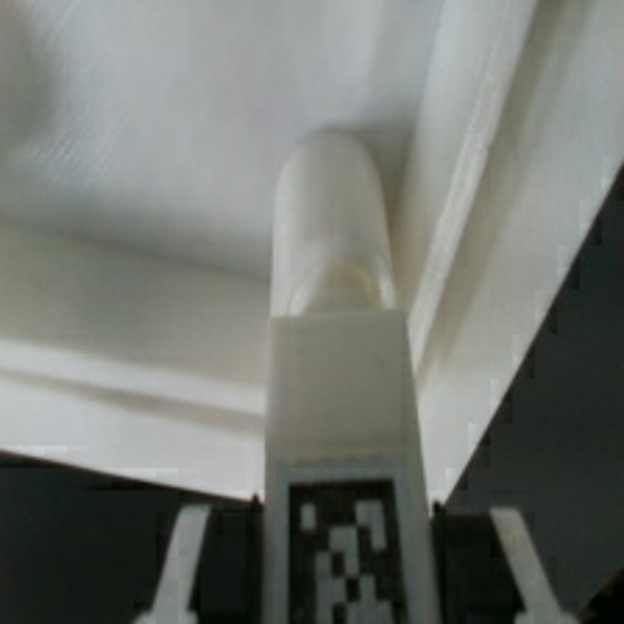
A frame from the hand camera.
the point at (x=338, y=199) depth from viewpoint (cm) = 11
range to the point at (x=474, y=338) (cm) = 12
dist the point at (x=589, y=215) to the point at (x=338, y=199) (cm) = 6
